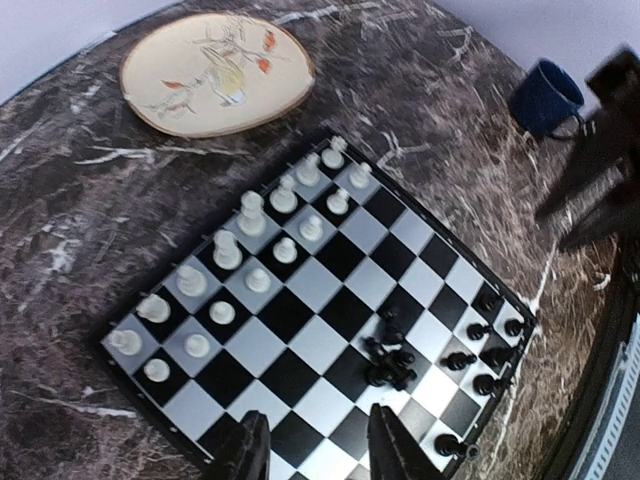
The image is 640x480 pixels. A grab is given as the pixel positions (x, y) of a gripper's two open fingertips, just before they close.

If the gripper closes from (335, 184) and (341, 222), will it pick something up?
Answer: Yes

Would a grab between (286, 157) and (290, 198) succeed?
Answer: No

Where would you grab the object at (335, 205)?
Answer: [[337, 186], [338, 220]]

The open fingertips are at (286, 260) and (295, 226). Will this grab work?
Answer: No

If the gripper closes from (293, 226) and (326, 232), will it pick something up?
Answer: Yes

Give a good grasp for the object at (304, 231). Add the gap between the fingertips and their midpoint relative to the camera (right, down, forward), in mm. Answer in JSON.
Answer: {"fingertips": [[307, 249], [312, 210]], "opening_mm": 34, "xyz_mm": [-1, -9, 264]}

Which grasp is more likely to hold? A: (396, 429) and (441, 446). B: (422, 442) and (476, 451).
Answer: B

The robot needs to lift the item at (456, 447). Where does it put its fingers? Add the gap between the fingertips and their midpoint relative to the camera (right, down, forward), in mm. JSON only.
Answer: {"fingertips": [[445, 469], [462, 426]], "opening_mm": 36, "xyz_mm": [108, 157, 213]}

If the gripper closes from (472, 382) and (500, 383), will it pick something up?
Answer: Yes

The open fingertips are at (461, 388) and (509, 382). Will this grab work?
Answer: Yes

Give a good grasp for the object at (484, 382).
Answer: [[477, 372], [497, 394]]

